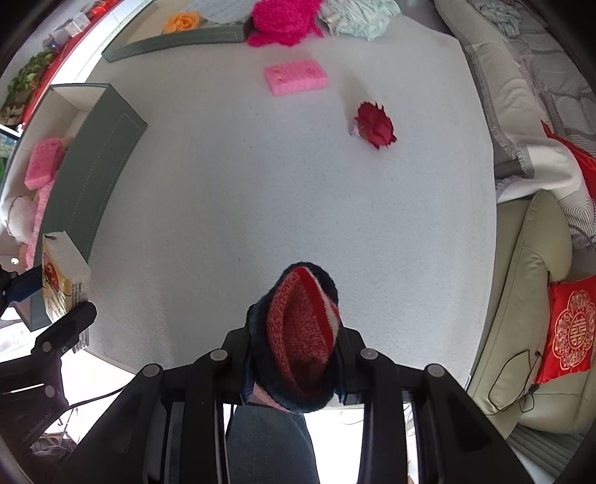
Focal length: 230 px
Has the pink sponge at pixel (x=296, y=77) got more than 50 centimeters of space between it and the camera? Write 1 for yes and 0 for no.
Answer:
0
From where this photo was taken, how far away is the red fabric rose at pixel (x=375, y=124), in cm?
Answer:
Around 20.9 centimeters.
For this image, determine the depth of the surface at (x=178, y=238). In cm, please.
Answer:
Around 21.5 centimeters.
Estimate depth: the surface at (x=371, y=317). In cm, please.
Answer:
Around 23.1 centimeters.
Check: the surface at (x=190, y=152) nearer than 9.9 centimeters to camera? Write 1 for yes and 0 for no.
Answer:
0
